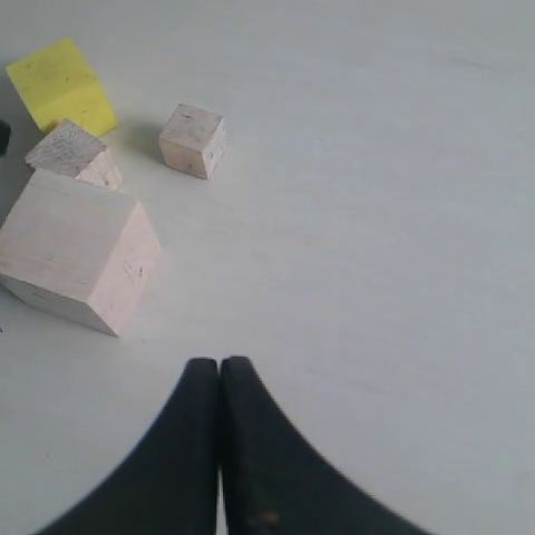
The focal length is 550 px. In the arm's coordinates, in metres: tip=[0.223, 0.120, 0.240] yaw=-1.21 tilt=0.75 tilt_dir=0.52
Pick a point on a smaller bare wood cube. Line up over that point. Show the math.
Smaller bare wood cube: at (71, 153)
Going straight down, the gripper lands at: (262, 447)
Error right in the image ≈ -0.137 m
Error up in the image ≈ 0.206 m
Image right, in the arm's axes = (cos(yaw), sin(yaw)) = (cos(-1.21), sin(-1.21)) = (0.353, -0.936)
Image up, in the arm's axes = (-sin(yaw), cos(yaw)) = (0.936, 0.353)
Move = error right * image right + error up * image up = -0.137 * (0.353, -0.936) + 0.206 * (0.936, 0.353) = (0.144, 0.201) m
Goal = tip + move = (0.223, 0.120) + (0.144, 0.201) = (0.367, 0.321) m
Length of the move = sqrt(0.144^2 + 0.201^2) = 0.247 m
Already lined up (within 0.02 m)? 0.247 >= 0.02, so no
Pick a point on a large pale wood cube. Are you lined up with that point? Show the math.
Large pale wood cube: at (74, 250)
Going straight down, the gripper lands at: (262, 447)
Error right in the image ≈ -0.114 m
Error up in the image ≈ 0.114 m
Image right, in the arm's axes = (cos(yaw), sin(yaw)) = (cos(-1.21), sin(-1.21)) = (0.353, -0.936)
Image up, in the arm's axes = (-sin(yaw), cos(yaw)) = (0.936, 0.353)
Move = error right * image right + error up * image up = -0.114 * (0.353, -0.936) + 0.114 * (0.936, 0.353) = (0.066, 0.147) m
Goal = tip + move = (0.223, 0.120) + (0.066, 0.147) = (0.289, 0.267) m
Length of the move = sqrt(0.066^2 + 0.147^2) = 0.161 m
Lined up (within 0.02 m)? 0.161 >= 0.02, so no
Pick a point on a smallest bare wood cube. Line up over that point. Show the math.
Smallest bare wood cube: at (193, 139)
Going straight down, the gripper lands at: (262, 447)
Error right in the image ≈ -0.049 m
Error up in the image ≈ 0.225 m
Image right, in the arm's axes = (cos(yaw), sin(yaw)) = (cos(-1.21), sin(-1.21)) = (0.353, -0.936)
Image up, in the arm's axes = (-sin(yaw), cos(yaw)) = (0.936, 0.353)
Move = error right * image right + error up * image up = -0.049 * (0.353, -0.936) + 0.225 * (0.936, 0.353) = (0.193, 0.125) m
Goal = tip + move = (0.223, 0.120) + (0.193, 0.125) = (0.416, 0.245) m
Length of the move = sqrt(0.193^2 + 0.125^2) = 0.230 m
Already lined up (within 0.02 m)? 0.230 >= 0.02, so no
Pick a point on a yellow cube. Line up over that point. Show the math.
Yellow cube: at (59, 88)
Going straight down, the gripper lands at: (262, 447)
Error right in the image ≈ -0.155 m
Error up in the image ≈ 0.268 m
Image right, in the arm's axes = (cos(yaw), sin(yaw)) = (cos(-1.21), sin(-1.21)) = (0.353, -0.936)
Image up, in the arm's axes = (-sin(yaw), cos(yaw)) = (0.936, 0.353)
Move = error right * image right + error up * image up = -0.155 * (0.353, -0.936) + 0.268 * (0.936, 0.353) = (0.196, 0.240) m
Goal = tip + move = (0.223, 0.120) + (0.196, 0.240) = (0.419, 0.360) m
Length of the move = sqrt(0.196^2 + 0.240^2) = 0.310 m
Already lined up (within 0.02 m)? 0.310 >= 0.02, so no
